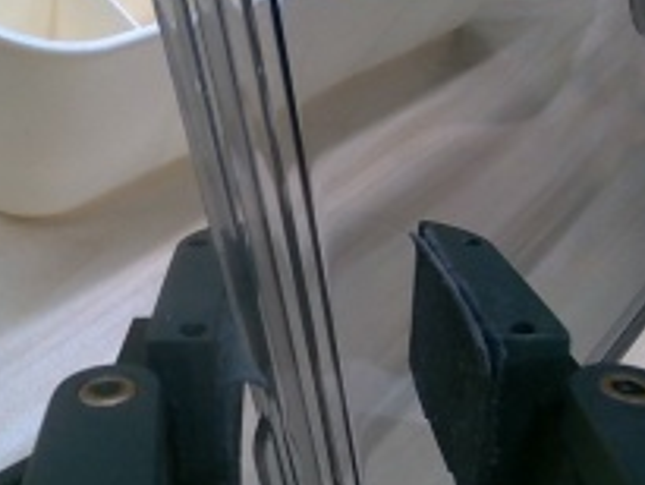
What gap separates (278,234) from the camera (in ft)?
0.245

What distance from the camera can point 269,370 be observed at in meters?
0.078

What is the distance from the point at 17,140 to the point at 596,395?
148 millimetres

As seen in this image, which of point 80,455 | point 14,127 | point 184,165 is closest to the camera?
point 80,455

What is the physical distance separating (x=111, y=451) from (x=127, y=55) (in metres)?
0.116

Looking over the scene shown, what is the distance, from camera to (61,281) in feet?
0.649

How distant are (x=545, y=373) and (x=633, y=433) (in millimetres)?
12

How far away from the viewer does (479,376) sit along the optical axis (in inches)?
3.11

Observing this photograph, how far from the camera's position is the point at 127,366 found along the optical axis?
0.073 metres

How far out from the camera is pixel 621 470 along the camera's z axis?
0.201ft

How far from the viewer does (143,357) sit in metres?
0.077

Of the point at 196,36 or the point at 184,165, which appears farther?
the point at 184,165

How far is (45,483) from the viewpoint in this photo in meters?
0.057

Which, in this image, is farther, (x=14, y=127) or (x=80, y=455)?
(x=14, y=127)

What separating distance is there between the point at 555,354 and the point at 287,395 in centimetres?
3.0

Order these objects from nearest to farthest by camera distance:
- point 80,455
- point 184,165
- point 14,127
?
point 80,455 → point 14,127 → point 184,165

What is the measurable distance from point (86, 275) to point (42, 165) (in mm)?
39

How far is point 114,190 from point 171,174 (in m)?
0.022

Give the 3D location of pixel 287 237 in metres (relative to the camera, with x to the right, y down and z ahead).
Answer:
(-0.004, -0.001, 0.075)

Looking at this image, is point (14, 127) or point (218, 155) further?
point (14, 127)

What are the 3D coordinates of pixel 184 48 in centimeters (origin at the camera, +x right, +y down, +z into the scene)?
(-1.5, -2.0, 7.1)

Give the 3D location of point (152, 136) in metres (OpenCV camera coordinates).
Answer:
(-0.053, -0.032, 0.206)

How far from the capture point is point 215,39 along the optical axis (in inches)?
2.72
